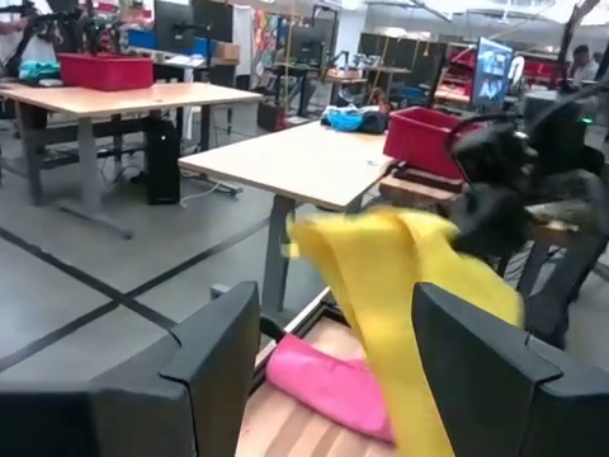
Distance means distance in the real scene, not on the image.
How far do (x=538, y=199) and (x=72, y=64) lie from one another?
3357 mm

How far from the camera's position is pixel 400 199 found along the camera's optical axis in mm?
1810

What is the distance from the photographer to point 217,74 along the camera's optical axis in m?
5.245

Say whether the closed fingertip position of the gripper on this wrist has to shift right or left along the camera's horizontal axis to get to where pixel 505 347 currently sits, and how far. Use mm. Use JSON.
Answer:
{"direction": "right", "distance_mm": 25}

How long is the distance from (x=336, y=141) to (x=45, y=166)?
228.8 centimetres

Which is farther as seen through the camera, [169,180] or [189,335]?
[169,180]

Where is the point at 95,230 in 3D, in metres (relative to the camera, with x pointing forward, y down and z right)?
(2.883, 0.014, -1.475)

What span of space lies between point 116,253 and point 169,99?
1182 mm

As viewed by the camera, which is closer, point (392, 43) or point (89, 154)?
point (89, 154)

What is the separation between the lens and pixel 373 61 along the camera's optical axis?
496.4 cm

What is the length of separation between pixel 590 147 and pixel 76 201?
11.374 ft

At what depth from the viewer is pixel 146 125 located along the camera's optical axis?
135.53 inches

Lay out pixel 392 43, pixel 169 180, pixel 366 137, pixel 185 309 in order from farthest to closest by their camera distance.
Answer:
1. pixel 392 43
2. pixel 169 180
3. pixel 366 137
4. pixel 185 309

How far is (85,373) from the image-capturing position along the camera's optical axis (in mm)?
1706

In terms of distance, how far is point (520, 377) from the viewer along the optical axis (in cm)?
6.2

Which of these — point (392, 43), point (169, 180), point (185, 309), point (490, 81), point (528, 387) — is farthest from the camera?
point (392, 43)

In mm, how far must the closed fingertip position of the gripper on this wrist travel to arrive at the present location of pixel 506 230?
299

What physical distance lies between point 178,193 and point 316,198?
231.2cm

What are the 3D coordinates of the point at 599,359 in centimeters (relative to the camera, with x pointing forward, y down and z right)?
(231.6, 74.9, 168.1)

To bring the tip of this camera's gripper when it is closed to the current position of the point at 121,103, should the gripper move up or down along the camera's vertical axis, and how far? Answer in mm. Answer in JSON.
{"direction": "up", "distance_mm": 834}

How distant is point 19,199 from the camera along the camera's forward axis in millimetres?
3144

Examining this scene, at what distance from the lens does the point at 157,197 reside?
3.492m

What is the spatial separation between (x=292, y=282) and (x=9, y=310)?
4.909 ft

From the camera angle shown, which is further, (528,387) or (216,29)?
(216,29)

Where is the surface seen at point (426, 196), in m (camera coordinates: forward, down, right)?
(1.754, -0.138, 0.521)

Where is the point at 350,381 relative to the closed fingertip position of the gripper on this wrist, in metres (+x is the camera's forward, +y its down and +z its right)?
(0.523, 0.216, 0.062)

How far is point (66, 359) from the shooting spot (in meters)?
1.768
